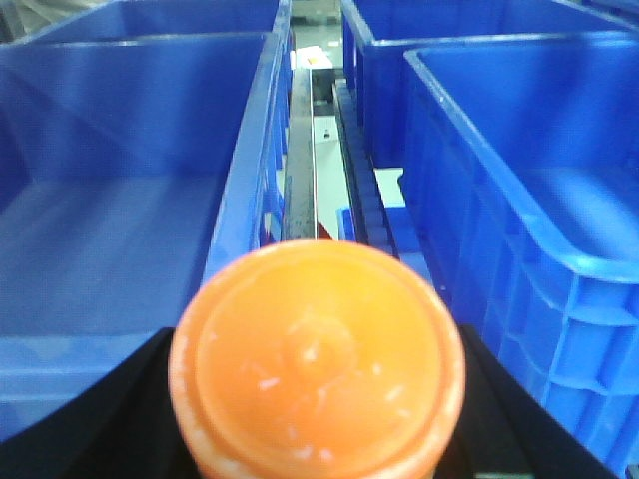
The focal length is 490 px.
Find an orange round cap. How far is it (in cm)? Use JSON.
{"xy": [319, 354], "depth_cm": 8.1}
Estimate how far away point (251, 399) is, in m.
0.08
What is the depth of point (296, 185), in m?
0.59
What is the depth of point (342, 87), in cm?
96.0
